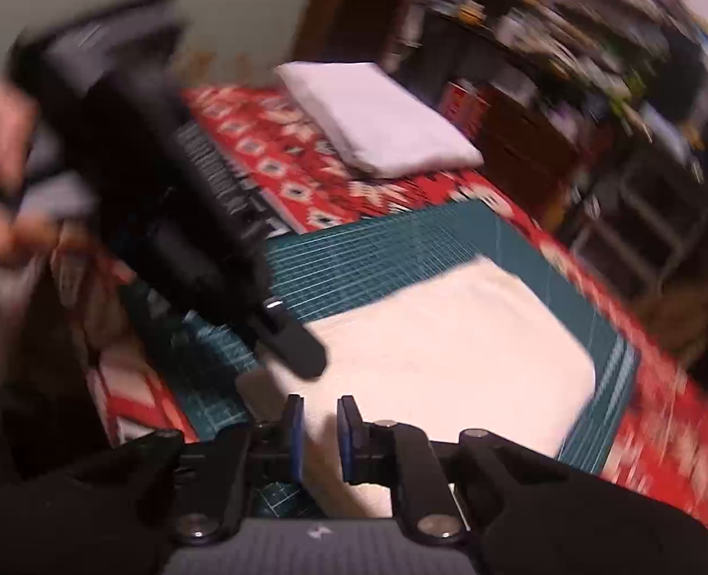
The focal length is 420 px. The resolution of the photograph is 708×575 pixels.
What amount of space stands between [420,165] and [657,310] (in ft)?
4.94

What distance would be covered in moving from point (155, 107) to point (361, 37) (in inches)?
93.33

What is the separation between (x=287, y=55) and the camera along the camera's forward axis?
162.4cm

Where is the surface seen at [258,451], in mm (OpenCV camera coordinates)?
(-21, 36, 85)

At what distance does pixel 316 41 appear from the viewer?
1.60m

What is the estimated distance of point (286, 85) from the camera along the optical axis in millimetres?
538

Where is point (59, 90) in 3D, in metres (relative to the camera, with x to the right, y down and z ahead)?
(-0.116, -0.082, 0.122)

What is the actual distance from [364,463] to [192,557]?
0.158 feet

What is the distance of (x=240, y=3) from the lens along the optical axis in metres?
1.30

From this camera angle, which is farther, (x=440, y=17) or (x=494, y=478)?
(x=440, y=17)

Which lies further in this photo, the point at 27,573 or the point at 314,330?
the point at 314,330

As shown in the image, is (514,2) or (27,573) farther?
(514,2)

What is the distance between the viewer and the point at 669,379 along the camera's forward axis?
418 millimetres

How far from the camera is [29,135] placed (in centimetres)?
12.3

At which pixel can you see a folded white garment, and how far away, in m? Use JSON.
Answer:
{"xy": [378, 120], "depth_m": 0.495}

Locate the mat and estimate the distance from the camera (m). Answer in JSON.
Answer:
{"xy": [389, 249], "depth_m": 0.356}

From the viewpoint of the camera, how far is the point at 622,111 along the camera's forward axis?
131.1cm

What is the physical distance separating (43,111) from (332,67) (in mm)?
516

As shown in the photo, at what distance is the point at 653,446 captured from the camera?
0.31 metres
